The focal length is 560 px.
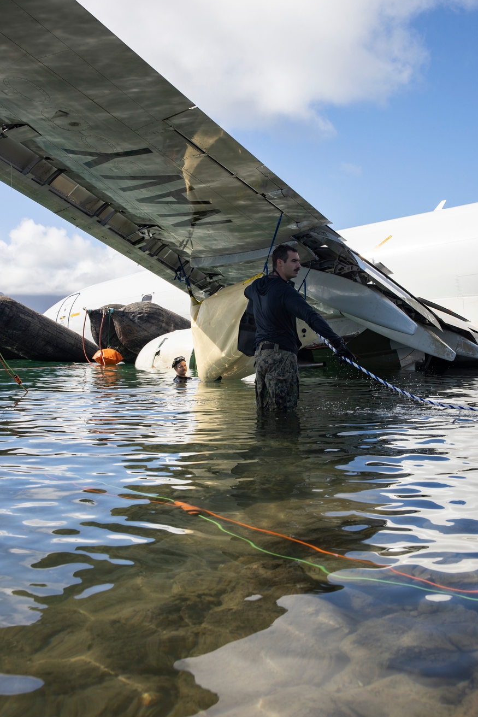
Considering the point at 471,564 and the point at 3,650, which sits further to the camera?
the point at 471,564

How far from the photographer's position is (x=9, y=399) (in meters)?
9.26

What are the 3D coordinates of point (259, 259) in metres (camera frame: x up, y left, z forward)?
(2.19, -0.46, 12.30)

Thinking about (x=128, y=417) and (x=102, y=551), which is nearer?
(x=102, y=551)

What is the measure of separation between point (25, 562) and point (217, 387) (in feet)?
33.5

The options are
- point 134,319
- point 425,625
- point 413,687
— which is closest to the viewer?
point 413,687

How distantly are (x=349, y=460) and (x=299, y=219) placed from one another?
736 cm

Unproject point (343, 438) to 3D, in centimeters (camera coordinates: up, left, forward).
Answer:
(-78, -103, 549)

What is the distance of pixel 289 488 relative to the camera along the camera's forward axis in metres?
3.63

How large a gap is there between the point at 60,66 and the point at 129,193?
336 cm

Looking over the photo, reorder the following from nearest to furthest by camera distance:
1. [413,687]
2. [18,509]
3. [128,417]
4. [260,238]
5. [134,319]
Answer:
[413,687]
[18,509]
[128,417]
[260,238]
[134,319]

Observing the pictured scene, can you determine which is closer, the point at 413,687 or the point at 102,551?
the point at 413,687

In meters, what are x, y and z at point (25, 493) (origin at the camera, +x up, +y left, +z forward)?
(-0.83, 1.31, 3.46)

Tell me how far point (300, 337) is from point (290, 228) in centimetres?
286

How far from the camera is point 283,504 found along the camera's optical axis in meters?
3.29

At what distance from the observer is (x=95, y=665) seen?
5.42 ft

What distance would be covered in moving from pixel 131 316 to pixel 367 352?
34.3 feet

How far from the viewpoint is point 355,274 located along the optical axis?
1198 centimetres

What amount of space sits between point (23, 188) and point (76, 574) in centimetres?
1034

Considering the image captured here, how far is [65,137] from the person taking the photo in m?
9.58

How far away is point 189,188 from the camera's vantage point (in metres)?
10.4

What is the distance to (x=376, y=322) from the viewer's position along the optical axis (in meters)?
11.9

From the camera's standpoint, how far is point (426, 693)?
4.88 feet
